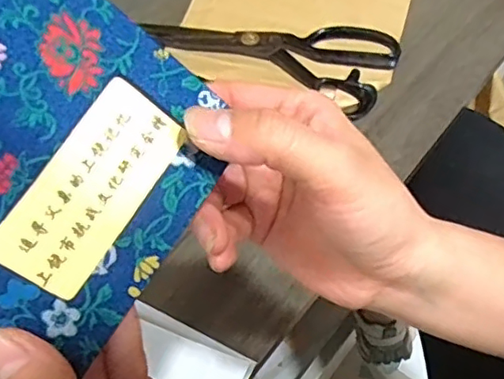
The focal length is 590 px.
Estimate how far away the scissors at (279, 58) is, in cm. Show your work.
Edges: (140, 24), (370, 111)
Real size across the view ≈ 22.3 cm
Apparent size = √((370 − 140)² + (111 − 24)²) = 246 px
Depth = focal length × real size ÷ apparent size = 590 × 22.3 ÷ 246 = 53.5 cm
